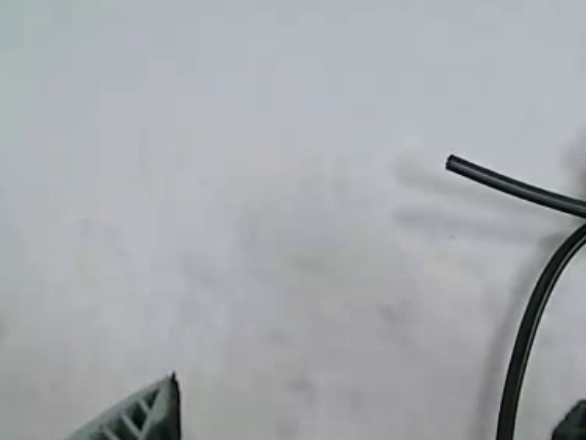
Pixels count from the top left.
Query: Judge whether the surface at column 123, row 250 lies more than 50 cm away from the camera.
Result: no
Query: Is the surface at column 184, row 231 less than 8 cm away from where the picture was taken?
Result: no
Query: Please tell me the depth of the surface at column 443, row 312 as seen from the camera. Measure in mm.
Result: Close to 193 mm.
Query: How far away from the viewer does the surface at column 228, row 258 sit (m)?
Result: The surface at column 228, row 258 sits about 0.199 m away.
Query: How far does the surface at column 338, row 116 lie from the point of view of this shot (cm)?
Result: 21.9 cm from the camera.
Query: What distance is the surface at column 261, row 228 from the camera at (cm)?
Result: Depth: 20.3 cm.
